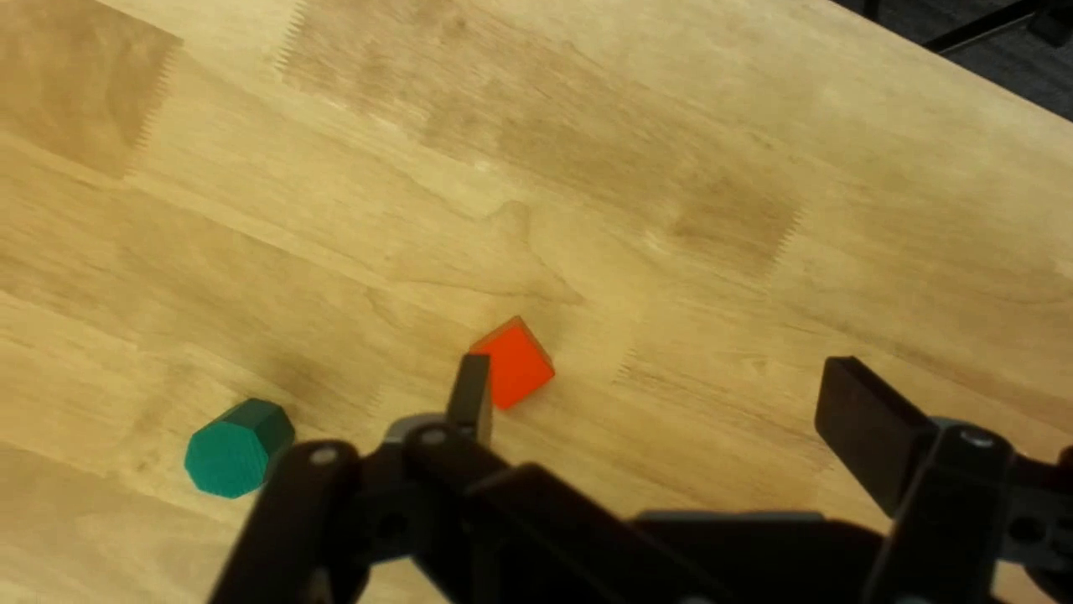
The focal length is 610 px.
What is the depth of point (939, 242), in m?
0.327
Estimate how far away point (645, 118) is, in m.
0.311
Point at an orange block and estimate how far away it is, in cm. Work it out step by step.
Pixel: (523, 370)
Edges: (489, 333), (530, 393)
Size in pixels = sqrt((530 - 489)^2 + (393 - 333)^2) = 73 px
Real size: about 3.5 cm
Depth = focal length * real size / size in pixels = 610 * 3.5 / 73 = 29.2 cm
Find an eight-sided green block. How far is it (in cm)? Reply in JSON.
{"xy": [232, 450], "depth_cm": 28.9}
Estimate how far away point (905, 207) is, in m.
0.324
